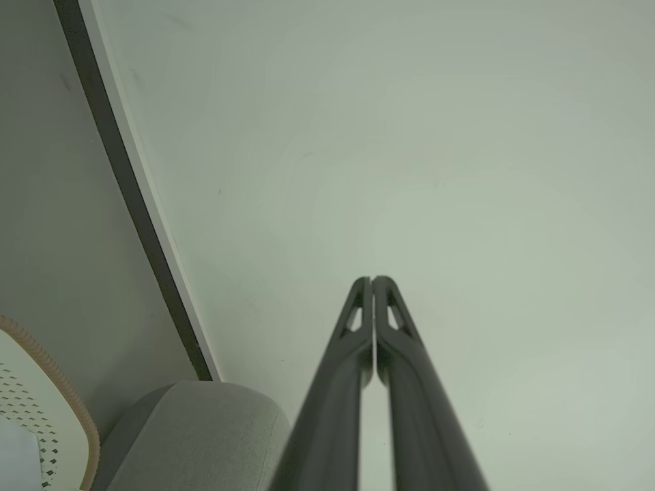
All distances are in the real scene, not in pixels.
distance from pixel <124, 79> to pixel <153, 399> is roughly 58.2 cm
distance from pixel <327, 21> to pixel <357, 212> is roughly 31.9 cm
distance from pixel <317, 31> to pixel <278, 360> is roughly 76.9 cm
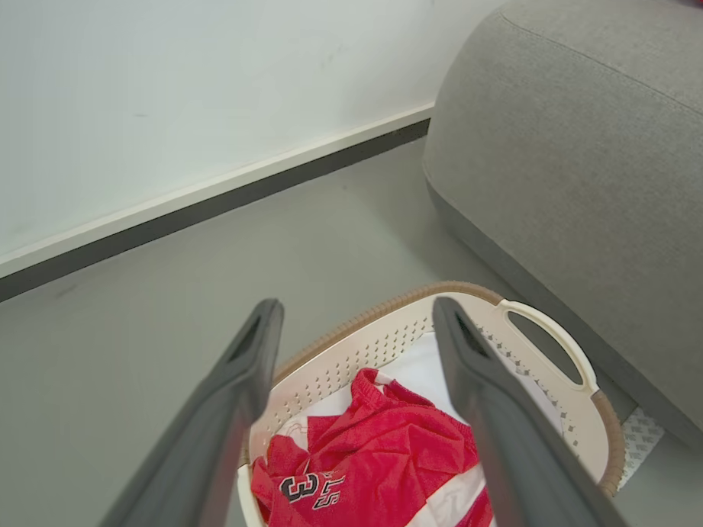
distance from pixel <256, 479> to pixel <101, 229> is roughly 46.9 cm
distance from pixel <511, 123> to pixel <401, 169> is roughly 36.7 cm
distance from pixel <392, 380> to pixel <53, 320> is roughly 49.1 cm
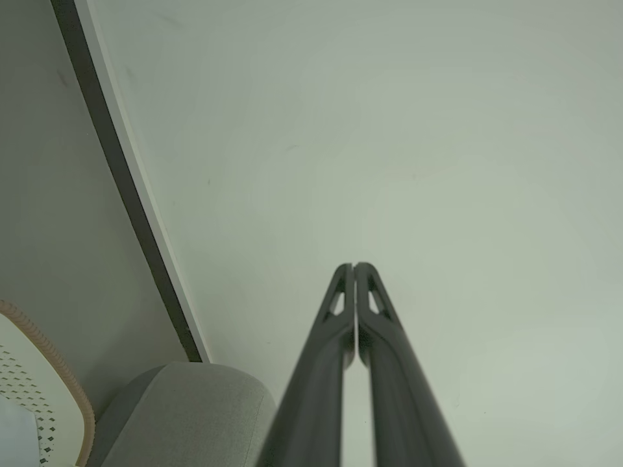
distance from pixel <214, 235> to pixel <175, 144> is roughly 20.9 cm
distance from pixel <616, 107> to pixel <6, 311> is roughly 92.5 cm
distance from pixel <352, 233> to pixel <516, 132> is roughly 37.4 cm
